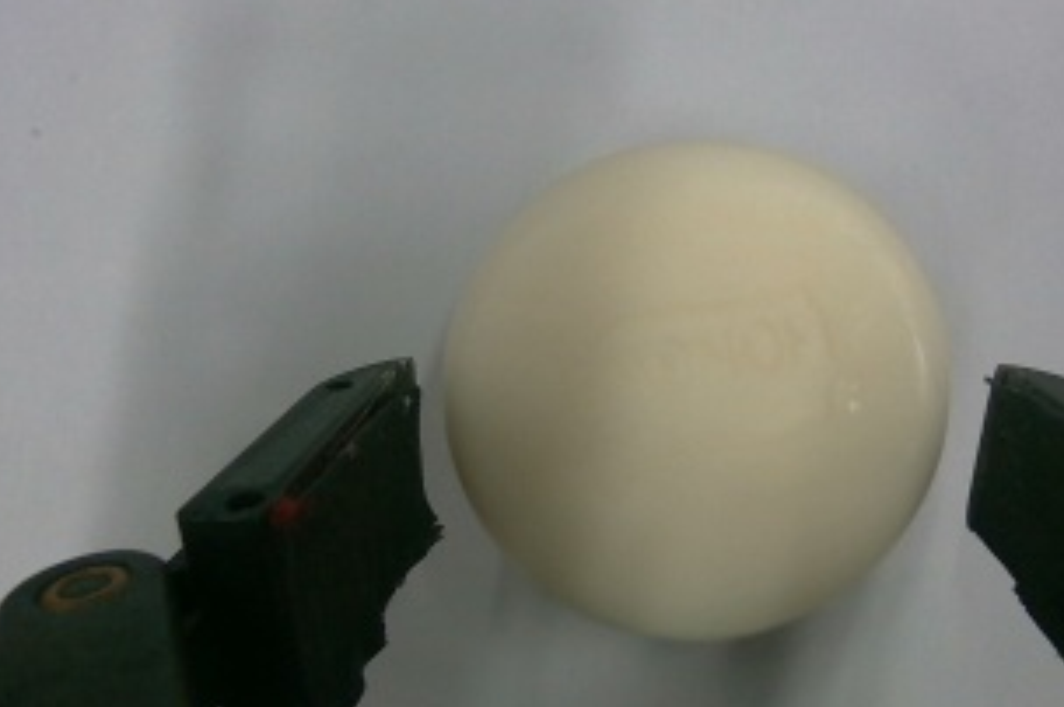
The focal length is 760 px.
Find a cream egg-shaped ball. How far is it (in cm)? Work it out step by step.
Location: (698, 355)
Opposite edges: (446, 392), (946, 392)
Size in pixels = 946 - 446 = 500 px
Actual size ~ 6.2 cm
Distance from the camera = focal length * actual size / size in pixels = 760 * 6.2 / 500 = 9.4 cm
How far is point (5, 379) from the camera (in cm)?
13.5
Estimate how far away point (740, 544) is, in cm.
9.3
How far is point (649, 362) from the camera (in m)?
0.092
